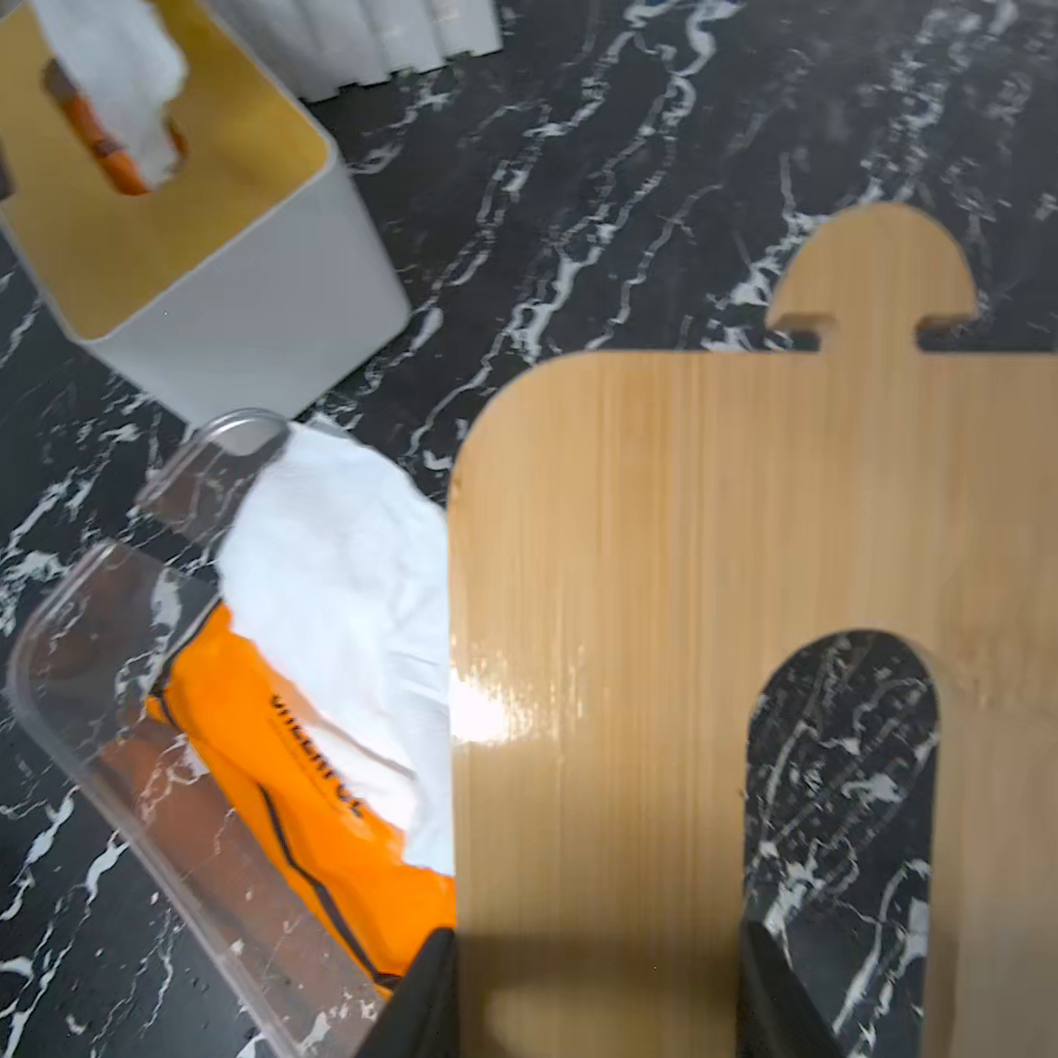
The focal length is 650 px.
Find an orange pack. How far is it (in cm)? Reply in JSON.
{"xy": [384, 903], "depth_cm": 19.9}
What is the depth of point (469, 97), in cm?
40.2
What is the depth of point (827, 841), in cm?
25.9
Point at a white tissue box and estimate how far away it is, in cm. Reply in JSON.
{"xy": [223, 283], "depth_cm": 27.1}
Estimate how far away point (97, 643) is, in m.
0.224
